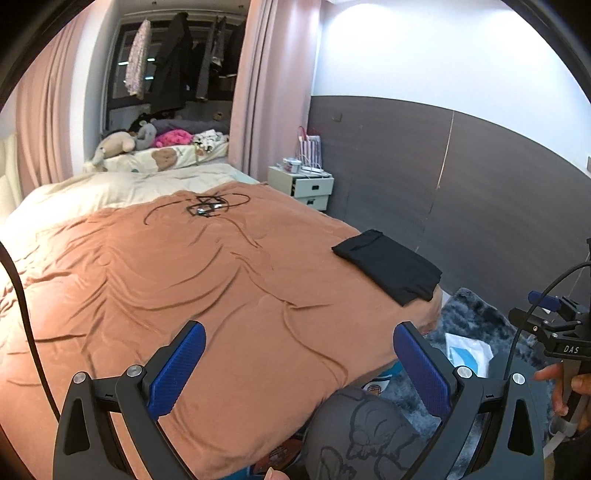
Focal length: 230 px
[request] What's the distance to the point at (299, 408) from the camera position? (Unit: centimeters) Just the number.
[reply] 28.0
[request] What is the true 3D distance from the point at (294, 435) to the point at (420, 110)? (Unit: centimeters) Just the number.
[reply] 162.7
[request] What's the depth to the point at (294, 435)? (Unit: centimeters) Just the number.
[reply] 25.9
